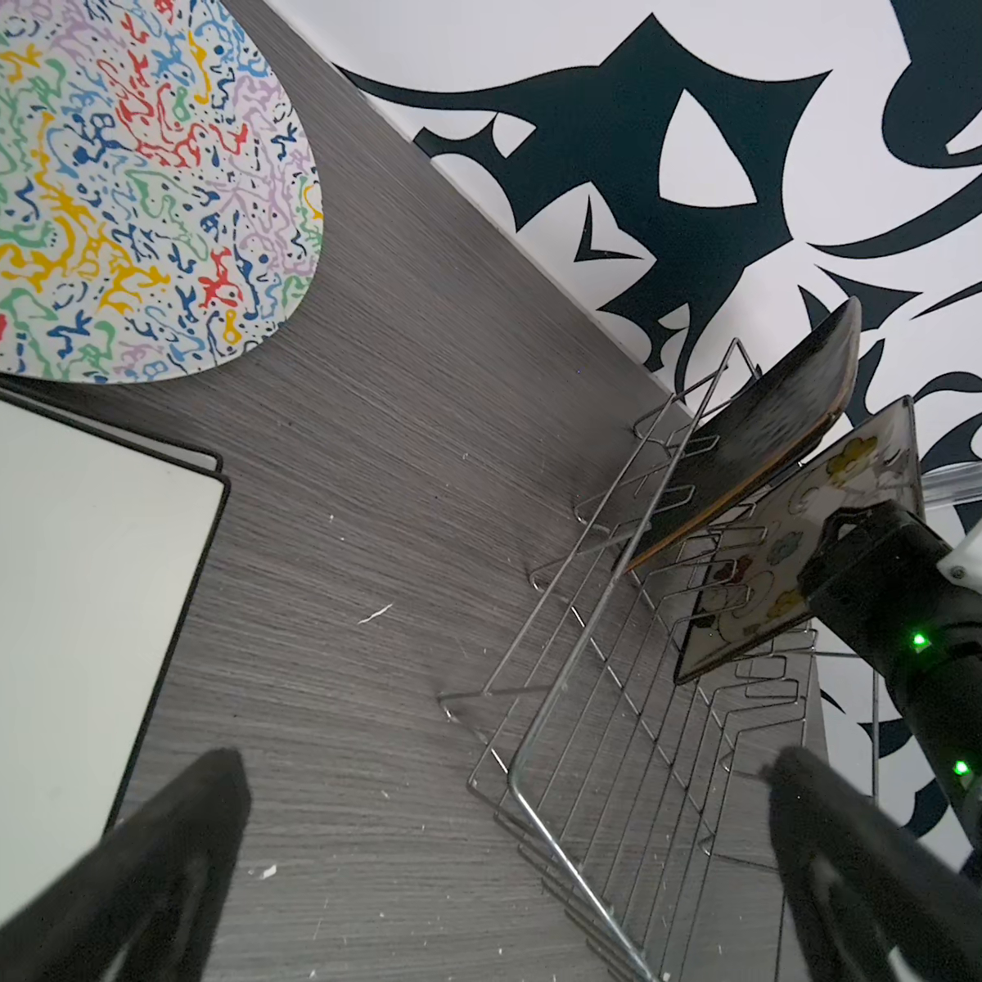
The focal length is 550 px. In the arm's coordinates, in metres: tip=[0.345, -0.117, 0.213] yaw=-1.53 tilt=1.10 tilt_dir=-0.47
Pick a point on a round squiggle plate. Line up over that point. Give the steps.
Round squiggle plate: at (30, 182)
Going straight down, the gripper lands at: (162, 762)
Offset right in the image ≈ -0.103 m
Offset up in the image ≈ 0.215 m
Image right, in the arm's axes = (cos(yaw), sin(yaw)) = (cos(-1.53), sin(-1.53)) = (0.041, -0.999)
Image up, in the arm's axes = (-sin(yaw), cos(yaw)) = (0.999, 0.041)
Move = offset right × image right + offset up × image up = -0.103 × (0.041, -0.999) + 0.215 × (0.999, 0.041) = (0.211, 0.112) m
Goal = tip + move = (0.345, -0.117) + (0.211, 0.112) = (0.556, -0.005) m
Distance to move = √(0.211² + 0.112²) = 0.239 m
Lined up to begin with (within 0.02 m)? 0.239 ≥ 0.02, so no
